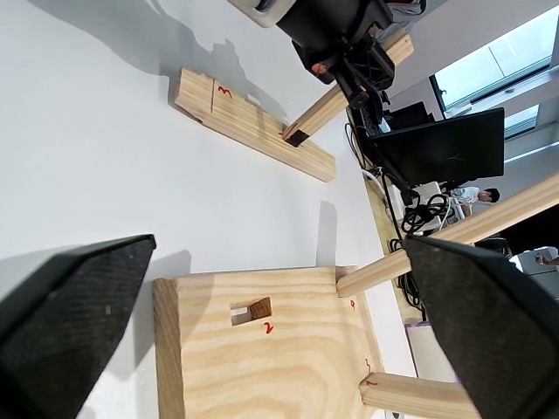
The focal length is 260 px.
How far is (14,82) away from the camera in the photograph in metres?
0.125

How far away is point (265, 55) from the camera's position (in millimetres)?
354

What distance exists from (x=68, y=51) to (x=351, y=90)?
0.186m

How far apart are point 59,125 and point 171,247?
3.33 inches

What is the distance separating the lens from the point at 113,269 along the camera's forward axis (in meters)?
0.069

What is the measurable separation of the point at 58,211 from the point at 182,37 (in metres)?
0.193

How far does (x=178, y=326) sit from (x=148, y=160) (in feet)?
0.345

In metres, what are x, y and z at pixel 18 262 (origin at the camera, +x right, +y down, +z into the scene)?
(-0.107, 0.015, 0.108)

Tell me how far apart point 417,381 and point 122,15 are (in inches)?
14.65

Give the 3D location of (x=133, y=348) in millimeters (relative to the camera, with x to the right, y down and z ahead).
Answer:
(-71, 60, 130)

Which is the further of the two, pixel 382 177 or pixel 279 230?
pixel 382 177

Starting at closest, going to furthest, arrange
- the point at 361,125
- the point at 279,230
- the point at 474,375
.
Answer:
1. the point at 474,375
2. the point at 279,230
3. the point at 361,125

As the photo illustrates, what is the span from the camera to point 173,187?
17.7 centimetres

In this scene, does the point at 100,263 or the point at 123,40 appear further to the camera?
the point at 123,40

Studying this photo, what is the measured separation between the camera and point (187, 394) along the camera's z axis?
121 millimetres

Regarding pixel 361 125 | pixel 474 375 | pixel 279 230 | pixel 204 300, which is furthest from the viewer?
pixel 361 125

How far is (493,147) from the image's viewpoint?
0.581 meters

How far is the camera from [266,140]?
258 mm

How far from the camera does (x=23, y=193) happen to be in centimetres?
11.6

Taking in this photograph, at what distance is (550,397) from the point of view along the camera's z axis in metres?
0.043

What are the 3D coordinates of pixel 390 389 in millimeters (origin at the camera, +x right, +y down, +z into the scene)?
(95, 140, 226)

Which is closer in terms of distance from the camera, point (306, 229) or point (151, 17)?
point (151, 17)

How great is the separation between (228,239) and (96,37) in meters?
0.155
